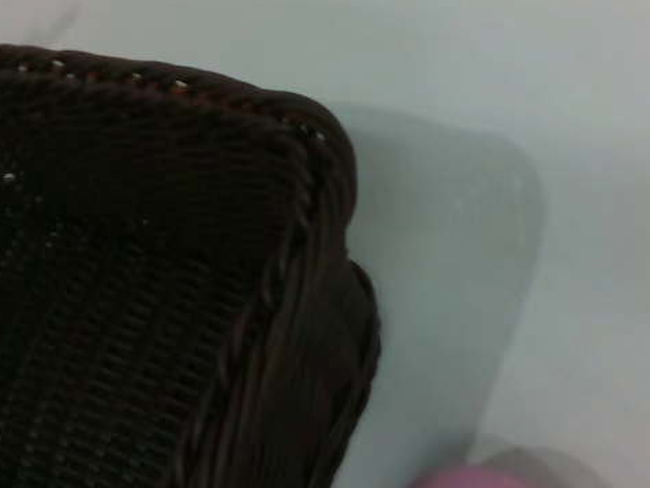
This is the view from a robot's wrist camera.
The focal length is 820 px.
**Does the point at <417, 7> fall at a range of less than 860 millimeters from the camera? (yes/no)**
yes

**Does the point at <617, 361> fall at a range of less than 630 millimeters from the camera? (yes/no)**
yes

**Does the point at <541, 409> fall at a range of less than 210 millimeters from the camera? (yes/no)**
no

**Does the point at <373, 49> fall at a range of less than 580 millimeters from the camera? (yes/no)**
yes

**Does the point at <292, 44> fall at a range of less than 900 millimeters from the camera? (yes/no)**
yes

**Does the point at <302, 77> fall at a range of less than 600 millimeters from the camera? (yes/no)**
yes

